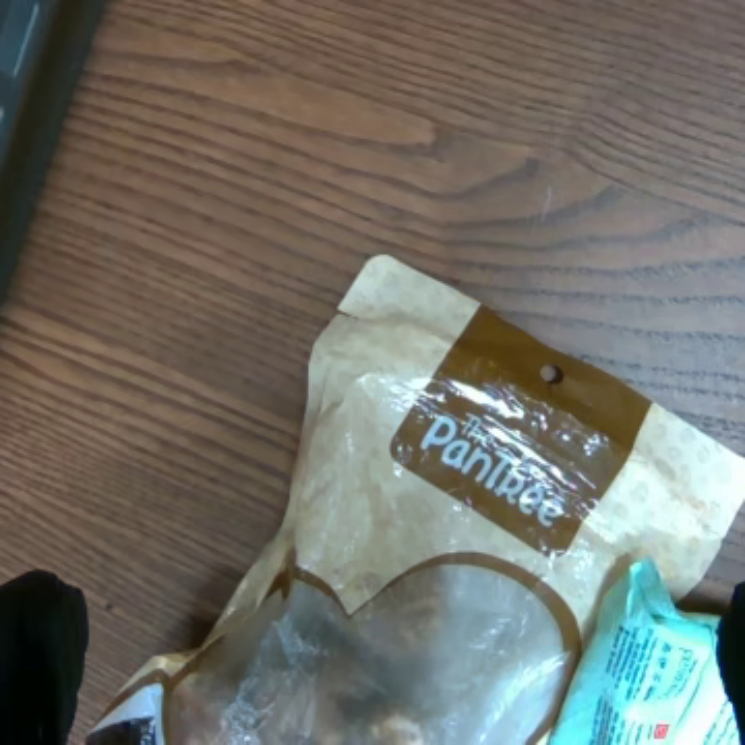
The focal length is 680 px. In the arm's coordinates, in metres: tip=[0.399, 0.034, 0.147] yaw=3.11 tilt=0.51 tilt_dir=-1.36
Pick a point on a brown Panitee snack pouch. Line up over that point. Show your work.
Brown Panitee snack pouch: pixel (497, 477)
Spot straight below the gripper: (442, 492)
Error right in the picture ~ 0.018 m
Error up in the picture ~ 0.005 m
Picture right, in the arm's axes = (cos(yaw), sin(yaw)) = (cos(3.11), sin(3.11)) = (-1.000, 0.032)
Picture up, in the arm's axes = (-sin(yaw), cos(yaw)) = (-0.032, -1.000)
Move = error right * picture right + error up * picture up = 0.018 * (-1.000, 0.032) + 0.005 * (-0.032, -1.000) = (-0.018, -0.004) m
Goal = tip + move = (0.399, 0.034) + (-0.018, -0.004) = (0.381, 0.030) m
Length of the move = sqrt((-0.018)**2 + (-0.004)**2) = 0.018 m
Already lined up (within 0.02 m)? 0.018 < 0.02, so yes
